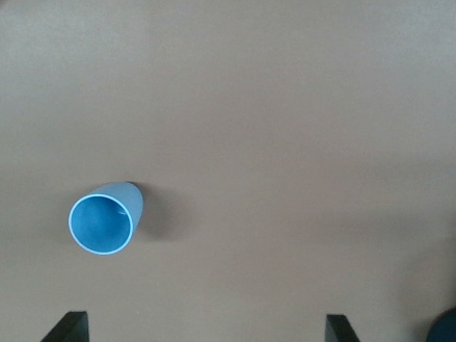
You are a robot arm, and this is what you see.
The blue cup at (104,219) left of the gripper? yes
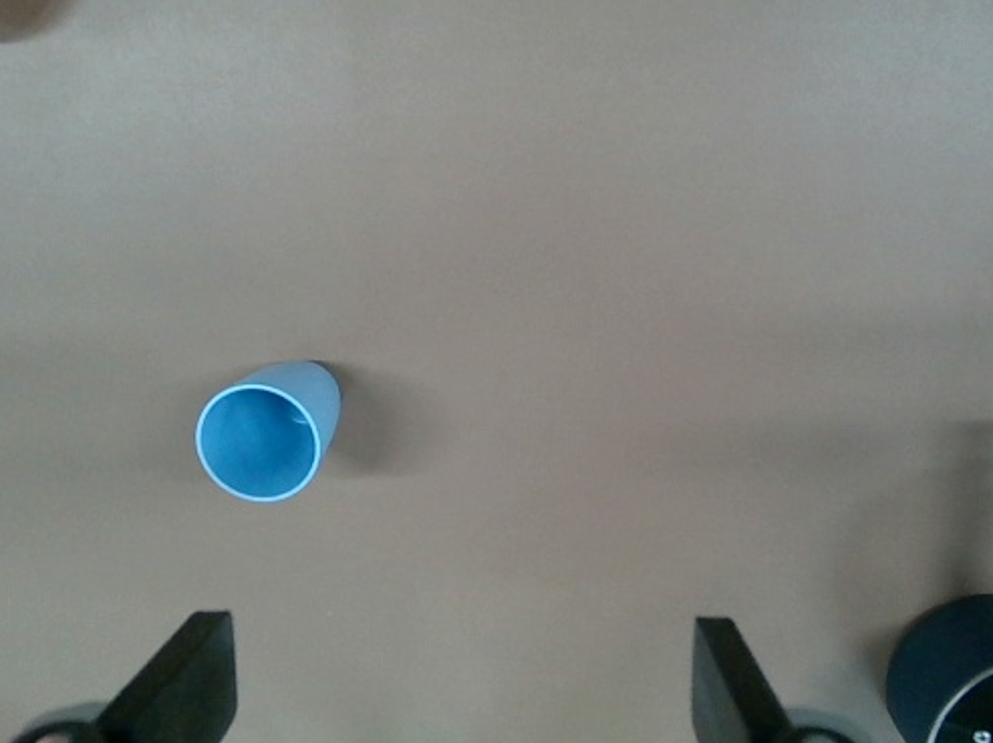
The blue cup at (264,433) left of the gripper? yes
